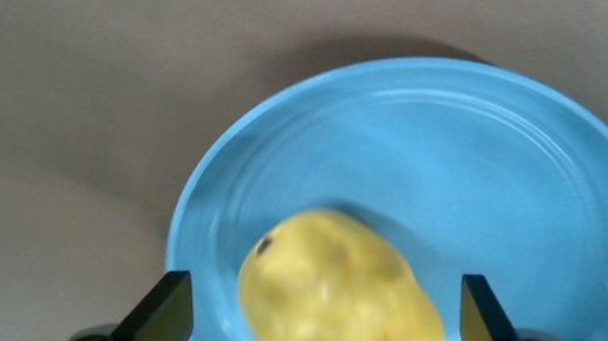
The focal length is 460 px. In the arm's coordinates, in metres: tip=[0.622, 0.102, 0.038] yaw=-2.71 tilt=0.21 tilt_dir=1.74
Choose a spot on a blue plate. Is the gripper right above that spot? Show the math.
Blue plate: at (474, 166)
Where the gripper would land: (330, 282)
Gap right in the image ≈ 0.055 m
Gap up in the image ≈ 0.030 m
Image right, in the arm's axes = (cos(yaw), sin(yaw)) = (cos(-2.71), sin(-2.71)) = (-0.908, -0.418)
Image up, in the arm's axes = (-sin(yaw), cos(yaw)) = (0.418, -0.908)
Move = gap right · image right + gap up · image up = 0.055 · (-0.908, -0.418) + 0.030 · (0.418, -0.908) = (-0.037, -0.050) m
New position = tip + move = (0.622, 0.102) + (-0.037, -0.050) = (0.585, 0.052) m
Distance to move = √((-0.037)² + (-0.050)²) = 0.062 m
Lined up (within 0.02 m)? 0.062 ≥ 0.02, so no
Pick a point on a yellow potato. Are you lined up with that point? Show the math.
Yellow potato: at (338, 309)
Where the gripper would land: (330, 282)
Gap right in the image ≈ 0.004 m
Gap up in the image ≈ -0.002 m
Image right, in the arm's axes = (cos(yaw), sin(yaw)) = (cos(-2.71), sin(-2.71)) = (-0.908, -0.418)
Image up, in the arm's axes = (-sin(yaw), cos(yaw)) = (0.418, -0.908)
Move = gap right · image right + gap up · image up = 0.004 · (-0.908, -0.418) + (-0.002) · (0.418, -0.908) = (-0.004, 0.000) m
New position = tip + move = (0.622, 0.102) + (-0.004, 0.000) = (0.618, 0.102) m
Distance to move = √((-0.004)² + 0.000²) = 0.004 m
Lined up (within 0.02 m)? 0.004 < 0.02, so yes
